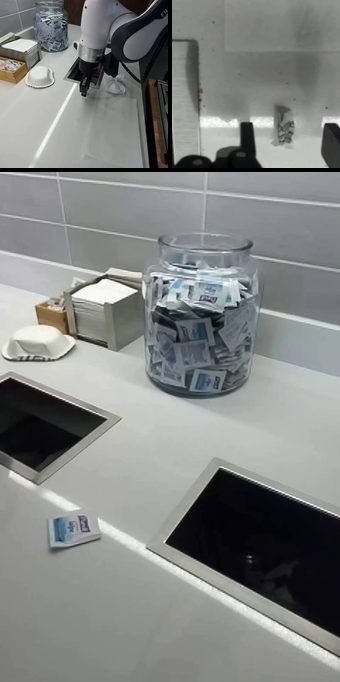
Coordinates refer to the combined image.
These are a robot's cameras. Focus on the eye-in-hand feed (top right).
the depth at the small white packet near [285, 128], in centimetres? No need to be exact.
18 cm or so.
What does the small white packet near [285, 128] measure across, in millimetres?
Close to 14 mm.
